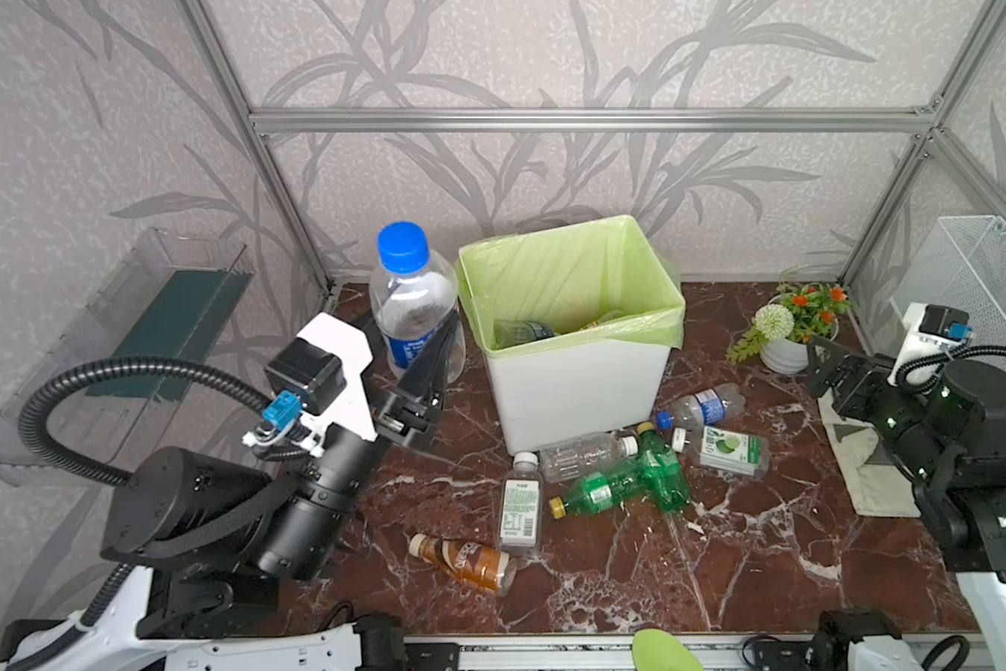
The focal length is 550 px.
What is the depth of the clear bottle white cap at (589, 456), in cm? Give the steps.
Endpoints: (541, 470), (637, 442)
Real size ≈ 16.9 cm
Apparent size = sqrt((637 - 541)^2 + (470 - 442)^2) = 100 px
Distance = focal length * real size / apparent size = 550 * 16.9 / 100 = 93.0 cm
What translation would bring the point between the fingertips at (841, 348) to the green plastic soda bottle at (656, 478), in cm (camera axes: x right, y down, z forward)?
-19.3, 21.8, 21.3
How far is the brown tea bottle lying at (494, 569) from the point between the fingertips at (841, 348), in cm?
55.6
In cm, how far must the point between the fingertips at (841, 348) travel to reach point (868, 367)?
10.9
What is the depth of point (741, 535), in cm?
87.8
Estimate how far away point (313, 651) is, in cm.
60.5
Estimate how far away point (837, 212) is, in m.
1.16
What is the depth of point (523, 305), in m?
0.98
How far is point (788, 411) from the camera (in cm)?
102.8
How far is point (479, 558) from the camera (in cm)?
79.7
